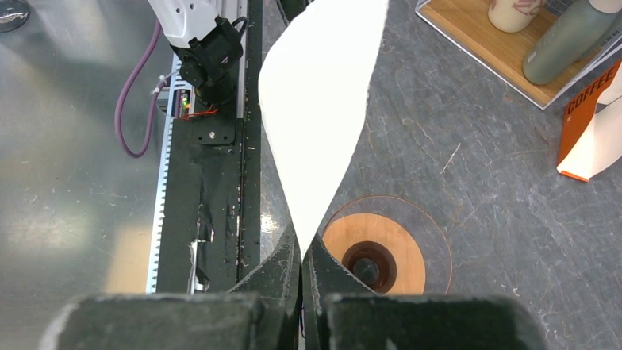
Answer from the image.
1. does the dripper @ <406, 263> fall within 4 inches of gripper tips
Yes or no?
no
